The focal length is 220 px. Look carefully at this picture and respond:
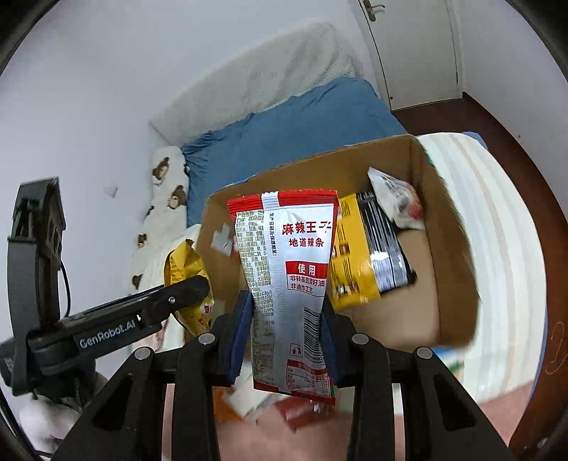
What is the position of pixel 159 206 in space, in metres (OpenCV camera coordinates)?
(-0.754, -0.227, 1.172)

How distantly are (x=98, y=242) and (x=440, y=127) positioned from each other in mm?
2444

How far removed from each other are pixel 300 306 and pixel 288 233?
0.035 metres

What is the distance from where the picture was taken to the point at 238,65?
41.39 inches

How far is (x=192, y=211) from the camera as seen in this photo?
1133 mm

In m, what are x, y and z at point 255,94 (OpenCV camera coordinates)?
(-0.194, -1.035, 1.243)

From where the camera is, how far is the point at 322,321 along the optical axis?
0.092 meters

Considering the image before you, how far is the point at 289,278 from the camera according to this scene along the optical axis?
97 millimetres

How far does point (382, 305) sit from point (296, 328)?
0.185 m

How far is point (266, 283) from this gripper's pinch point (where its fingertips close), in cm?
3.4

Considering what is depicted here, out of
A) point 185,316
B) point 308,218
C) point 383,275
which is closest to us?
point 308,218

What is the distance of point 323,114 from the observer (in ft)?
3.288

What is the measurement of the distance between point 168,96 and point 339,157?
160.0cm

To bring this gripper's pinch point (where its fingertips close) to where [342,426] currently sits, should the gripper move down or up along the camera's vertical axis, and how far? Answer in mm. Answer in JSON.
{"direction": "down", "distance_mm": 206}

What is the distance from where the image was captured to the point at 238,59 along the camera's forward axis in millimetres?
1012

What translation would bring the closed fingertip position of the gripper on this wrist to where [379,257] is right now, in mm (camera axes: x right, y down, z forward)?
(110, -21, 107)

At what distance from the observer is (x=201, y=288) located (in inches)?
5.66

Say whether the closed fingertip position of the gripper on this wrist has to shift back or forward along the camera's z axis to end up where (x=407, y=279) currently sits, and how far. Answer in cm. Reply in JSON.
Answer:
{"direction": "forward", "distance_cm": 9.2}

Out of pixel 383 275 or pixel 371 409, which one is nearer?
pixel 371 409

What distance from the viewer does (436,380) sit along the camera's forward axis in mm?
49

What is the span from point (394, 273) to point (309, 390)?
17.1cm

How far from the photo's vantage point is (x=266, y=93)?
124.6 centimetres

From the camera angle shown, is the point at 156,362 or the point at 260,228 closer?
the point at 156,362

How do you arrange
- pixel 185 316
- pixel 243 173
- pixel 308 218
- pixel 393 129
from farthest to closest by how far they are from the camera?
pixel 243 173 > pixel 393 129 > pixel 185 316 > pixel 308 218

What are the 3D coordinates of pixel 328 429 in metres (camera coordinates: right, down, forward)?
(0.061, 0.252, 0.212)

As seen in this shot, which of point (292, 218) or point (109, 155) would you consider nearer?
point (292, 218)

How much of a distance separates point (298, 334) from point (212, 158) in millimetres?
1419
